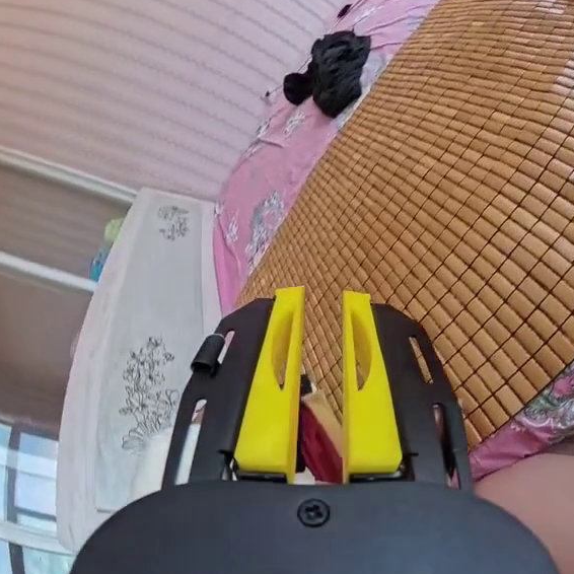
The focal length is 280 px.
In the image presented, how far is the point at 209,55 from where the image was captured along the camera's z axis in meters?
1.25

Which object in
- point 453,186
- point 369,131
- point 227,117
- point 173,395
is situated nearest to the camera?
point 453,186

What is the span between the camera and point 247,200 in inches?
50.93

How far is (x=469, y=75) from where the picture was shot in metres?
0.40

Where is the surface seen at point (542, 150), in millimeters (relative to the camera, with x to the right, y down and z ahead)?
(344, -193, 262)

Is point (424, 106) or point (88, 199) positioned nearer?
point (424, 106)

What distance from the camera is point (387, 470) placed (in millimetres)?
58

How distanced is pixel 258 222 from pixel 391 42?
0.80 metres

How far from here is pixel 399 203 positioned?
48.9 centimetres

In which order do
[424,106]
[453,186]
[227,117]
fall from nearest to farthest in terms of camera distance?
[453,186] < [424,106] < [227,117]

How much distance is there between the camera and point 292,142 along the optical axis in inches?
40.98

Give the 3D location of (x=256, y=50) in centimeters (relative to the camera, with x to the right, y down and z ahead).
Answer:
(-22.0, -133.4, 129.3)

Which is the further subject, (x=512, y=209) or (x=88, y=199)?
(x=88, y=199)

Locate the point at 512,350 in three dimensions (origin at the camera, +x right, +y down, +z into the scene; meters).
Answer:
(0.266, 0.077, 0.265)

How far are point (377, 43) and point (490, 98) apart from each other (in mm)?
608

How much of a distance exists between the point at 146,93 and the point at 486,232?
1.77 m

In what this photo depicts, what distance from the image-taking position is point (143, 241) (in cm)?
124.8

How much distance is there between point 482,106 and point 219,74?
1.51m

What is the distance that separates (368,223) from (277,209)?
489 millimetres

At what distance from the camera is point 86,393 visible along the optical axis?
65.8 cm

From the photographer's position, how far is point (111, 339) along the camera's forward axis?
2.690ft

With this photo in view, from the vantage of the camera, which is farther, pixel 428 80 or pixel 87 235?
pixel 87 235

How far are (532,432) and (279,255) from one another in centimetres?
75.6
